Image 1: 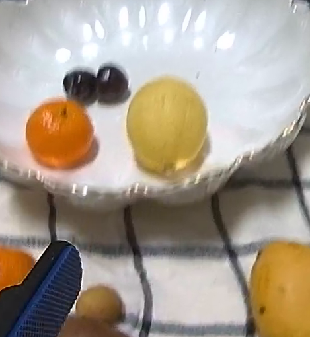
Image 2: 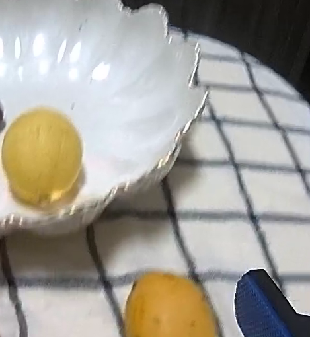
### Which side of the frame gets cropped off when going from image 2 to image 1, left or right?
right

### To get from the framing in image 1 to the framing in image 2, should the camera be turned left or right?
right

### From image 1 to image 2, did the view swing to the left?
no

